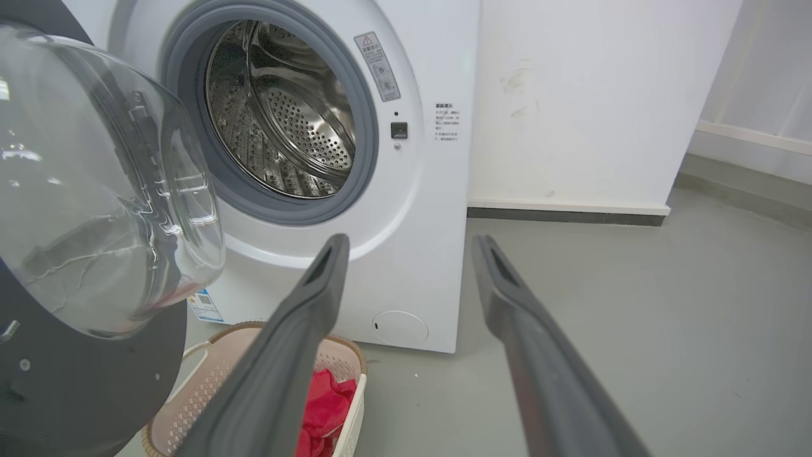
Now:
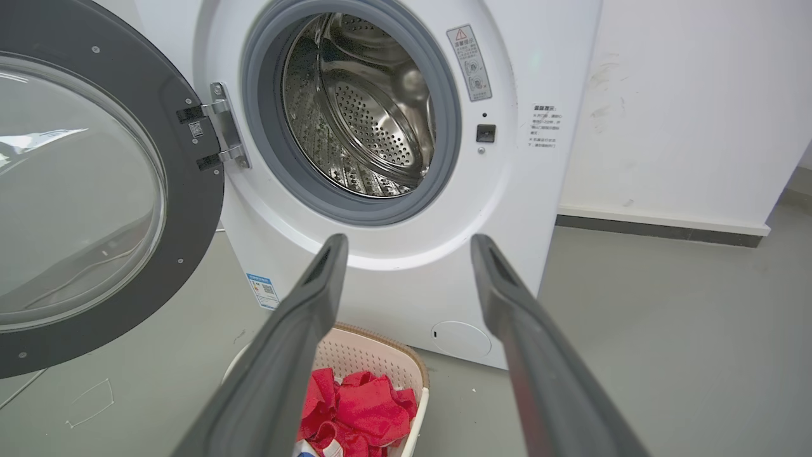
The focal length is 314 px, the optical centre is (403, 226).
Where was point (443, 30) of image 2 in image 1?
[351, 37]
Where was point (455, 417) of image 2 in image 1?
[399, 403]
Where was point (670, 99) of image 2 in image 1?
[577, 100]
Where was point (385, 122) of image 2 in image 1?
[320, 127]
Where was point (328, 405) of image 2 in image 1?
hidden
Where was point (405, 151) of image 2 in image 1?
[342, 154]
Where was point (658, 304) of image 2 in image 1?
[578, 282]
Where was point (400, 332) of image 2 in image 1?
[343, 329]
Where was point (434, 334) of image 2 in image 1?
[375, 325]
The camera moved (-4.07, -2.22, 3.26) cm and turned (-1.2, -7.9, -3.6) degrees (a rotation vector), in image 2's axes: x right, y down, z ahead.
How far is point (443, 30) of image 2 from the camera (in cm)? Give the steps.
Same point in image 1: (351, 37)
Lens distortion: small
Without the rotation = (351, 37) rotated by (1.2, 7.9, 3.6) degrees = (406, 28)
Shift in x = 406 - 443 = -37 px
Pixels from centre = 406 - 403 = 3 px
Depth = (focal length * move right - pixels from centre * move ahead) / shift = (314 * (-4.07) - 3 * 3.26) / (-37) = (-1277.98 - 9.78) / (-37) = -1287.76 / (-37) = 34.8 cm
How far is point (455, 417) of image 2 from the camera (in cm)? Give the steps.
Same point in image 1: (399, 403)
Lens distortion: small
Without the rotation = (399, 403) rotated by (1.2, 7.9, 3.6) degrees = (431, 396)
Shift in x = 431 - 455 = -24 px
Pixels from centre = 431 - 403 = 28 px
Depth = (focal length * move right - pixels from centre * move ahead) / shift = (314 * (-4.07) - 28 * 3.26) / (-24) = (-1277.98 - 91.28) / (-24) = -1369.26 / (-24) = 57.1 cm
